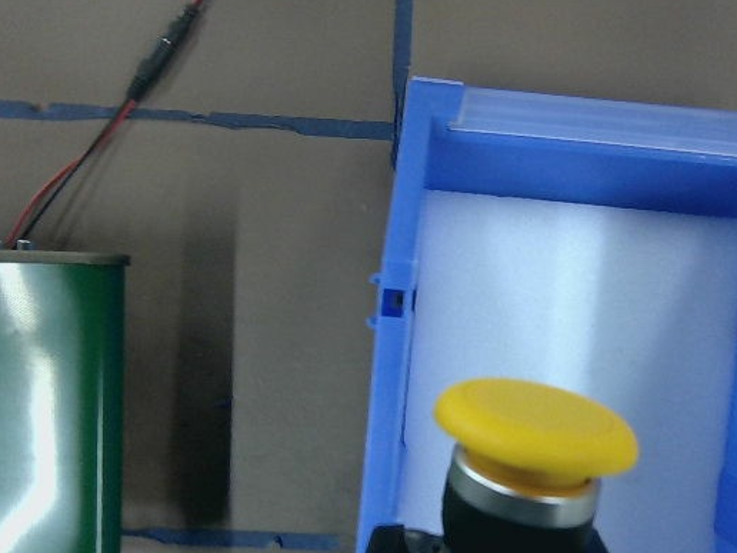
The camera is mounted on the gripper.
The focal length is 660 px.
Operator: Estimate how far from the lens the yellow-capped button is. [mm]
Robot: around 136 mm
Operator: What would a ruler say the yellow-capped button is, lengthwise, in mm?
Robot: around 44 mm
